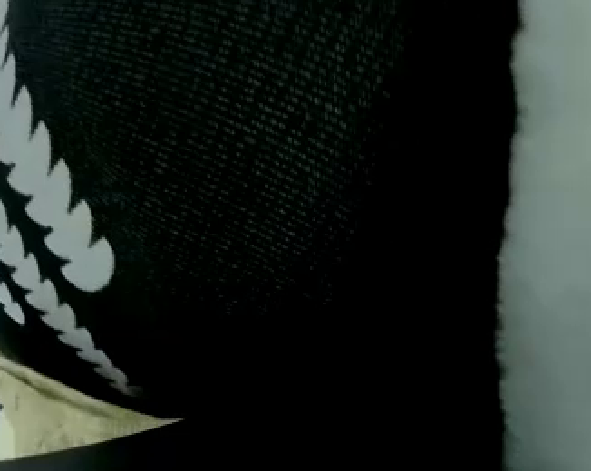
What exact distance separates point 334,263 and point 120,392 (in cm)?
18.5

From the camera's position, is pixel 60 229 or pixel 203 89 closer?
pixel 203 89

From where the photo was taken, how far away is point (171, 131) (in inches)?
2.76

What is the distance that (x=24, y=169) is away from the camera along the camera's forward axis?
0.08 m

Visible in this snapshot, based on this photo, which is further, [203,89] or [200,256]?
[200,256]

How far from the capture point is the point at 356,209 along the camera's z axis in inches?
2.78

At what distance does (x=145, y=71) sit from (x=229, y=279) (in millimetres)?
67

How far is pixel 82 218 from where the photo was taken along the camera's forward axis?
0.09 meters

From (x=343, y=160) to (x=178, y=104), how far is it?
0.149 ft

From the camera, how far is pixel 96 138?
74 mm

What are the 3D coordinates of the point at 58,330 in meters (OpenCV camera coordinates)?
(-0.155, 0.059, 0.132)

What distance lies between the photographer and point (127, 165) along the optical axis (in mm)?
76

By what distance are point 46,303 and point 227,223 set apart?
0.469 ft

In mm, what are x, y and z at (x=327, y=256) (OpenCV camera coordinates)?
(9, 6, 77)

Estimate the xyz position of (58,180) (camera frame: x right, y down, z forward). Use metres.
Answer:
(-0.090, -0.025, 0.083)

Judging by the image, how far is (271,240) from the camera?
7.8cm

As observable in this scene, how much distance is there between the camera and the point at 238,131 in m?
0.07

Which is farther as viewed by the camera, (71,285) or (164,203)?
(71,285)

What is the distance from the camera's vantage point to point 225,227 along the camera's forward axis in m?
0.08
